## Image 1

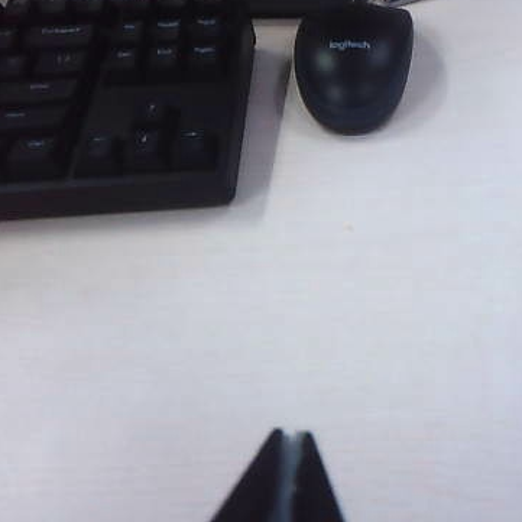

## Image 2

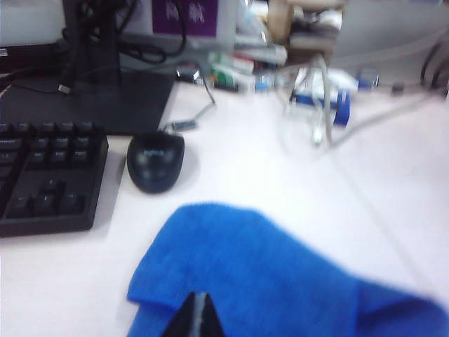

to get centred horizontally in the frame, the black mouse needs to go right.
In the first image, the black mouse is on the right.
